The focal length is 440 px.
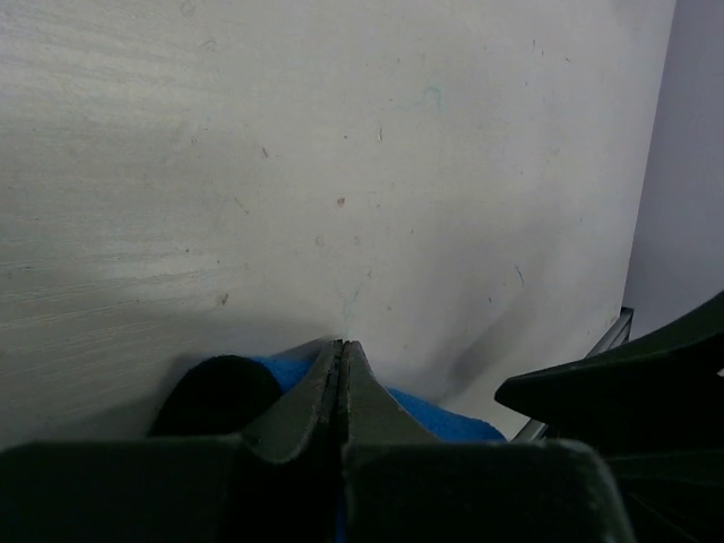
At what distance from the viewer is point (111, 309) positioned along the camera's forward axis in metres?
0.09

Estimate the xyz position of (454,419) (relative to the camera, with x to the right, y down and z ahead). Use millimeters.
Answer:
(35, 59, 181)

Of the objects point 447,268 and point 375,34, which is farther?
point 447,268

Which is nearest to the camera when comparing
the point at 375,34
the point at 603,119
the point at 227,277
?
the point at 227,277

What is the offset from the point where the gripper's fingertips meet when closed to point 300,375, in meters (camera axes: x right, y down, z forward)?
(-0.013, 0.006, -0.016)

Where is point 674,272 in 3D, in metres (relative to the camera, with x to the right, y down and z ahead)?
(0.456, -0.005, 0.651)

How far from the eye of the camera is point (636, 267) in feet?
2.23

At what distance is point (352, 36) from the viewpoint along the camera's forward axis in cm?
13.4

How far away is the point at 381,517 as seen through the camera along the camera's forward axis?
30mm

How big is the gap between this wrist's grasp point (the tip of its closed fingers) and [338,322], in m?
0.01

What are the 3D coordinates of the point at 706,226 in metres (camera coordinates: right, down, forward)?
(0.477, -0.068, 0.616)

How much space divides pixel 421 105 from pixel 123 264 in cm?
12.1

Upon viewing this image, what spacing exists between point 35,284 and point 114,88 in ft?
0.13

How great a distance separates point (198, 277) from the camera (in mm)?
108

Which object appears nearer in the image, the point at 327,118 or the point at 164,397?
the point at 164,397

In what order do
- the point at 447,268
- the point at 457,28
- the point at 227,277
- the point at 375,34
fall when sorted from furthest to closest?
the point at 447,268, the point at 457,28, the point at 375,34, the point at 227,277

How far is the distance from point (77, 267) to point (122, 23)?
49 millimetres

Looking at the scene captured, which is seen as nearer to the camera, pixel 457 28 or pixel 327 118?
pixel 327 118

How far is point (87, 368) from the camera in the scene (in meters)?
0.09

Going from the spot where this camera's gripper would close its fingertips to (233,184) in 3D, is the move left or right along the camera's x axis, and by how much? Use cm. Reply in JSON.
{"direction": "left", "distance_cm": 2.6}

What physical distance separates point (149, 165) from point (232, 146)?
0.02 m

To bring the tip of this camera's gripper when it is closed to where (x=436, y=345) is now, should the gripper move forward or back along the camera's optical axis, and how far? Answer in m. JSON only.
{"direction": "forward", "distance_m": 0.063}

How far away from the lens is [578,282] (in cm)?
41.1

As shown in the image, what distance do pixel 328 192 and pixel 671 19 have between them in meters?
0.63

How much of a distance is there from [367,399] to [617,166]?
0.47 meters

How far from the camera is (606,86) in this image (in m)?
0.37

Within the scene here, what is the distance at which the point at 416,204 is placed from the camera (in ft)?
0.58
